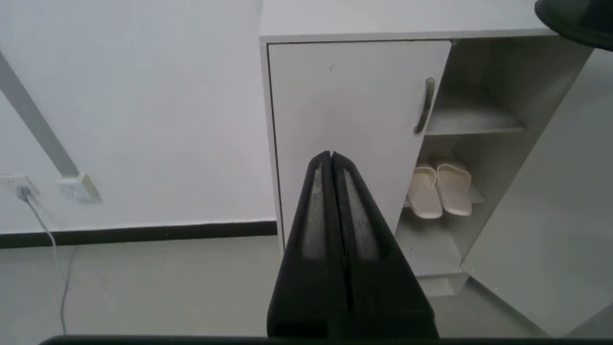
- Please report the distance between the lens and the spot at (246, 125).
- 70.0 centimeters.
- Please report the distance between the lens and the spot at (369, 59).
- 36.4 centimeters.
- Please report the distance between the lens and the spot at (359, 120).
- 41.8 centimeters.
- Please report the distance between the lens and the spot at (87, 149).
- 72.1 centimeters.
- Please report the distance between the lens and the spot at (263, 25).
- 34.8 centimeters.
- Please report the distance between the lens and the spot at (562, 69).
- 45.3 centimeters.
